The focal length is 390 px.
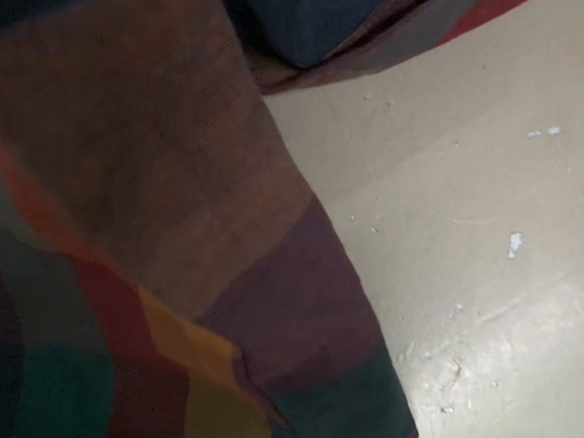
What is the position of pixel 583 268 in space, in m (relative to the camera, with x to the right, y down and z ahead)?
(0.131, 0.020, 0.158)

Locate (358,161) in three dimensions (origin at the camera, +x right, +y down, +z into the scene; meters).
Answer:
(0.030, -0.024, 0.174)

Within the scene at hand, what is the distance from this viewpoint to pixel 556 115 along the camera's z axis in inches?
6.57

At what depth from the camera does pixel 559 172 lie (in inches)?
6.46

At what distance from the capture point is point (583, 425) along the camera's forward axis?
0.497ft

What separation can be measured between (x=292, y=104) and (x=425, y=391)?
0.433ft

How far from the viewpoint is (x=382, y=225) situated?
6.69 inches

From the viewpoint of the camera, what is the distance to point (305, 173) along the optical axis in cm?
17.6

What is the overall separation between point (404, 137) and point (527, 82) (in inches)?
2.43

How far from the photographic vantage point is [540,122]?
0.167m

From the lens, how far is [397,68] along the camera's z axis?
176mm

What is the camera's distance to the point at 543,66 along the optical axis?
0.170 meters

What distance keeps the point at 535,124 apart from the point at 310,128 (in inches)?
4.05

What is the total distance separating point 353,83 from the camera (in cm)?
17.7

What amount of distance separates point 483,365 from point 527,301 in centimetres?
3.3

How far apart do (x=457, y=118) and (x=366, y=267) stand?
0.248 ft

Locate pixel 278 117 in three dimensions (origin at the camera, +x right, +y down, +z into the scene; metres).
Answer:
(-0.005, -0.041, 0.179)

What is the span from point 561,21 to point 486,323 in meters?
0.135
